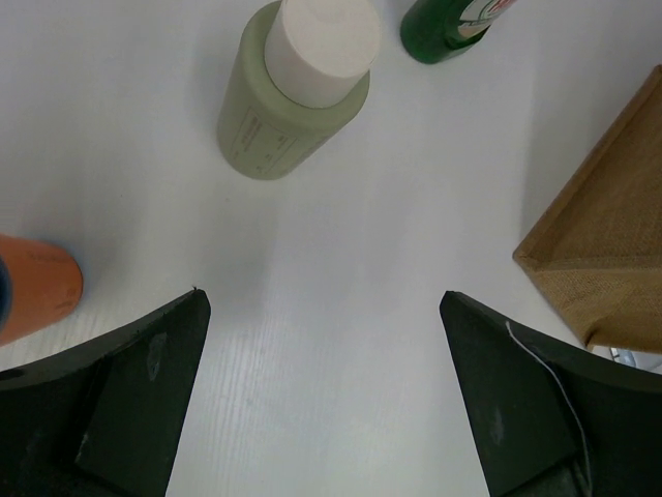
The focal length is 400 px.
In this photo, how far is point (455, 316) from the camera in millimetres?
140

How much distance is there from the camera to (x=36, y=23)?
0.863 feet

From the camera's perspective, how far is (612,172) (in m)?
0.392

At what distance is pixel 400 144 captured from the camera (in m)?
0.358

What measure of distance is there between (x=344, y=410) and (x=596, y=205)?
29.7 cm

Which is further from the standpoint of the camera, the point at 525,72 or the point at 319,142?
the point at 525,72

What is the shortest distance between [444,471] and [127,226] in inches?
13.07

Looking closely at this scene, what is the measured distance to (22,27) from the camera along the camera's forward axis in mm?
260

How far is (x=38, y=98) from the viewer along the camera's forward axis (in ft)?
0.857

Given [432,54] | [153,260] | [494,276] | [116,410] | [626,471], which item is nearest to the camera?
[626,471]

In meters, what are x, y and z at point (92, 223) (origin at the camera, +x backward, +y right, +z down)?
(-0.269, -0.161, -0.020)

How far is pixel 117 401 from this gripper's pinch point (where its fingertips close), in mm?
78

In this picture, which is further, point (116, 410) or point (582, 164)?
point (582, 164)

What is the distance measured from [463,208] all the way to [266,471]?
28.0cm

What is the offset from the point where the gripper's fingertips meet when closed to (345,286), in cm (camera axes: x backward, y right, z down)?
(-18.3, 1.3, 0.9)

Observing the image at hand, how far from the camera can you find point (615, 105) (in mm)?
464

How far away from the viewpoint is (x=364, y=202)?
13.47 inches

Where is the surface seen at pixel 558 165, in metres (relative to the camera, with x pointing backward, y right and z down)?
(-0.426, 0.240, -0.093)

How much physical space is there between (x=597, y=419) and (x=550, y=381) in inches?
0.55

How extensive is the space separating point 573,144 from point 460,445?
336 millimetres

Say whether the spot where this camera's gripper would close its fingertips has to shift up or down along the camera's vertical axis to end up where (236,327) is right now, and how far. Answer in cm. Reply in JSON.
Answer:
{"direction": "down", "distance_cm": 3.7}

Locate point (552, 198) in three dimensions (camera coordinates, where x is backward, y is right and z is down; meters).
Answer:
(-0.421, 0.232, -0.057)

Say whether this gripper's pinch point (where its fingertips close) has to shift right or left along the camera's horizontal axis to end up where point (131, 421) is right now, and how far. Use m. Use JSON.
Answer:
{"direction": "left", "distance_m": 0.045}

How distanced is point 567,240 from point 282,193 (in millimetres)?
268

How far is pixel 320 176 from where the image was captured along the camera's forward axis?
0.329 metres

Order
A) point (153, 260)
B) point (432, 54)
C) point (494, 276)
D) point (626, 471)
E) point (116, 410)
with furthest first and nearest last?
point (494, 276) → point (432, 54) → point (153, 260) → point (116, 410) → point (626, 471)

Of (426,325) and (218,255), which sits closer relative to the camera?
(218,255)
